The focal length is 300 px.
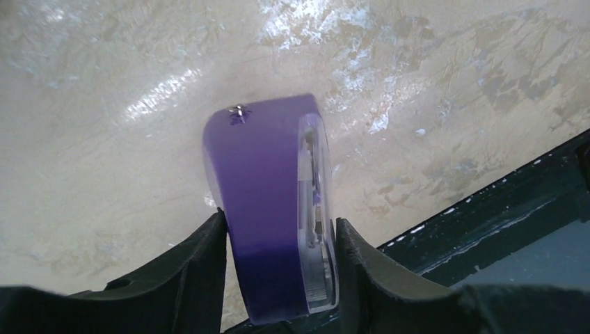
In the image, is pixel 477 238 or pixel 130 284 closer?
pixel 130 284

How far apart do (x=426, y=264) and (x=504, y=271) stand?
11.9 centimetres

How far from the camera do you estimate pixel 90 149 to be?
278 mm

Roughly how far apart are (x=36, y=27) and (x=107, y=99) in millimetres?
70

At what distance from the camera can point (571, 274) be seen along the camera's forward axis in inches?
16.52

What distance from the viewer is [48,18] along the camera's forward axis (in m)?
0.235

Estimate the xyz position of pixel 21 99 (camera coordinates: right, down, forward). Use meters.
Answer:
(-0.239, -0.060, 0.254)

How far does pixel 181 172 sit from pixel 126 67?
0.105 m

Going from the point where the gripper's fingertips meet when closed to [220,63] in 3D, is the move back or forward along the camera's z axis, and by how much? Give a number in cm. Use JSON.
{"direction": "forward", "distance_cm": 11.6}

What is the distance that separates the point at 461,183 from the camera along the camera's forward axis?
347mm

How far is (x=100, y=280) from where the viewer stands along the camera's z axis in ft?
1.090

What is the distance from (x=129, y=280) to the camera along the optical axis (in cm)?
7.3

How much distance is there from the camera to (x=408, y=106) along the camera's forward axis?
0.994 ft

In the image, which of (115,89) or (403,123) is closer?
(115,89)

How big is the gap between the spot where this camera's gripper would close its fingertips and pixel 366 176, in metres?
0.197

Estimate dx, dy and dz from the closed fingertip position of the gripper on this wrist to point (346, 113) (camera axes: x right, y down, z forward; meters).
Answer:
(0.055, -0.080, 0.149)

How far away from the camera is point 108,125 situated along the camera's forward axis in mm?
271

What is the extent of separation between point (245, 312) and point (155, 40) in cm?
32.3

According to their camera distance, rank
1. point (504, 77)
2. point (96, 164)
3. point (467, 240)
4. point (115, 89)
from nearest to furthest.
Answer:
point (115, 89) → point (96, 164) → point (504, 77) → point (467, 240)

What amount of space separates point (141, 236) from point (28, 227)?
0.350 feet

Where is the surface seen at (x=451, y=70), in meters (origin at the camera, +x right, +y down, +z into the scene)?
(0.151, -0.098, 0.294)

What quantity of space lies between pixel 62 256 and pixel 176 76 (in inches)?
9.13

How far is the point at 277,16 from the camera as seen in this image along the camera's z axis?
0.840ft

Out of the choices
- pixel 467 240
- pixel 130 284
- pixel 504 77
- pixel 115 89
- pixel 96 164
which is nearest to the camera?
pixel 130 284

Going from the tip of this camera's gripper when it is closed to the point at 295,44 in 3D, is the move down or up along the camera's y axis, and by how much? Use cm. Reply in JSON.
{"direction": "up", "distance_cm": 13.6}

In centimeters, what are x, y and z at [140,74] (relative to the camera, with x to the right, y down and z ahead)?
(-13.9, -8.3, 25.9)

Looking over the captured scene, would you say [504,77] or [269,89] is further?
[504,77]
